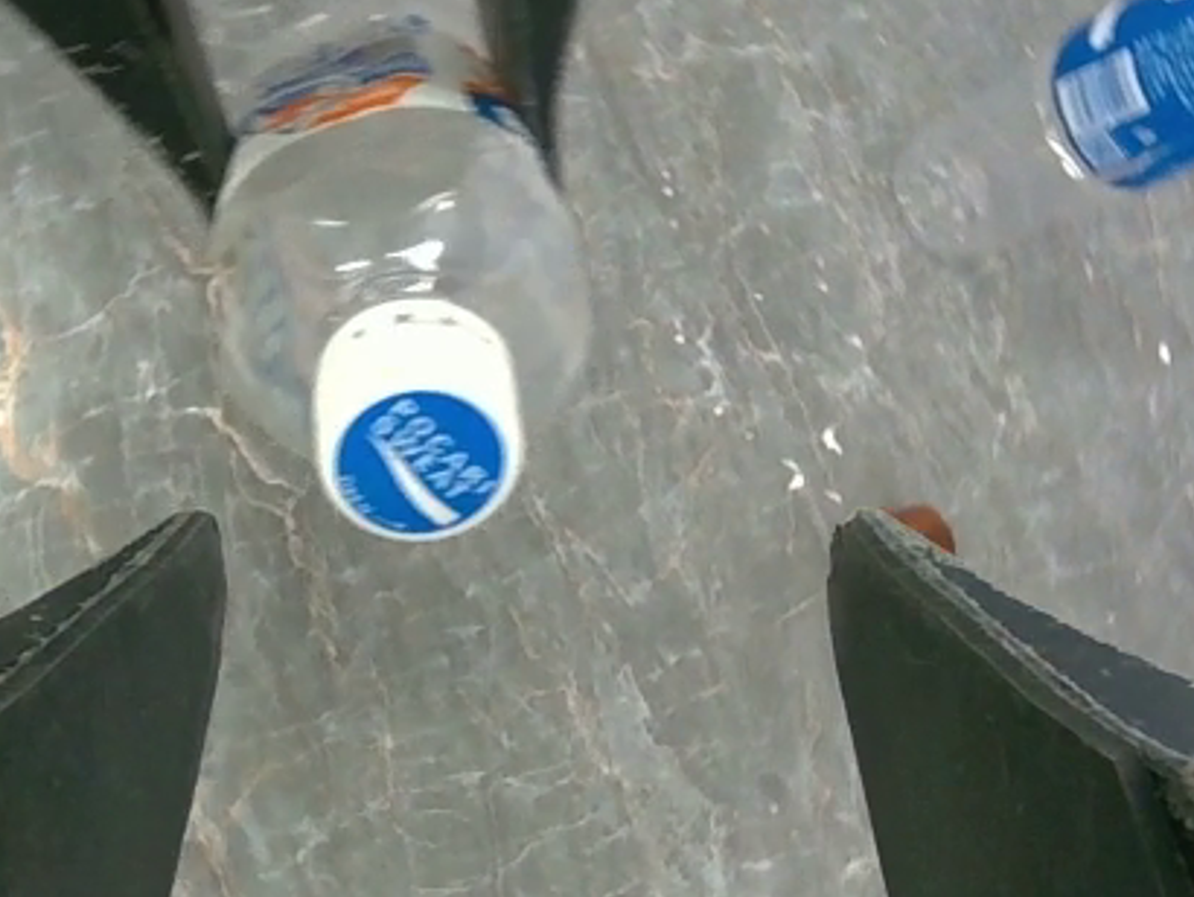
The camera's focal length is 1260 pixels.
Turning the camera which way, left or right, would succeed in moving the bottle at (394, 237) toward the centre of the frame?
left

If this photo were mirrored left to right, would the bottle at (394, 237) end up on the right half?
yes

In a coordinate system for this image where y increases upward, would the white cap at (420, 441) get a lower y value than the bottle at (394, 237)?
yes

